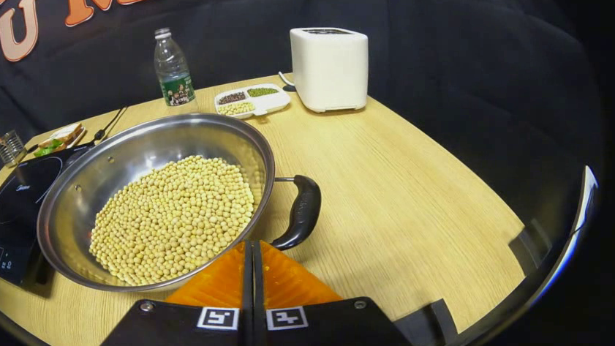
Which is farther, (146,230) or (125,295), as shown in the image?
(146,230)

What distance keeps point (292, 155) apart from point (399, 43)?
61.7cm

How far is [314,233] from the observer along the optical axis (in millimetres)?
217

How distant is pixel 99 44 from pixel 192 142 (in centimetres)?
56.2

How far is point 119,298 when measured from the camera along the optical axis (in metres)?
0.129

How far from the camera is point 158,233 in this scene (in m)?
0.190

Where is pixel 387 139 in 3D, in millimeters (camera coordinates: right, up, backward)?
(123, 53, -340)

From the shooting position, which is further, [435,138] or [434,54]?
[435,138]

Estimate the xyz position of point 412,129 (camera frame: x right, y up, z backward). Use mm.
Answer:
(180, 75, -362)

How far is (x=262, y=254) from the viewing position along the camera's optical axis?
124 mm

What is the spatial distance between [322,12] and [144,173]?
2.324ft

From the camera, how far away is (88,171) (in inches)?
7.81

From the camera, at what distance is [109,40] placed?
37.5cm

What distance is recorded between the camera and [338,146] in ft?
1.079

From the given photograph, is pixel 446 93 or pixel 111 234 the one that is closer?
pixel 111 234

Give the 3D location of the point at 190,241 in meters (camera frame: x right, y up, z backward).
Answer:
(-0.103, -0.075, -0.189)

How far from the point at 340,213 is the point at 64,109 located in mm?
869

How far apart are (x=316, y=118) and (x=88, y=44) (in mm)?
694

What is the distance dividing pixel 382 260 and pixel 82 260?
0.908 ft

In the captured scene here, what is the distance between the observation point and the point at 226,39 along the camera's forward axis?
54.8cm

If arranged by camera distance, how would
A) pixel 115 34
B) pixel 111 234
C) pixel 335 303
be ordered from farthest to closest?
pixel 115 34 > pixel 111 234 > pixel 335 303

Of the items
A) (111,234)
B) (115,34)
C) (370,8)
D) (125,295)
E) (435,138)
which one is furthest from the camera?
(435,138)

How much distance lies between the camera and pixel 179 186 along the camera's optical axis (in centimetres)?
24.3
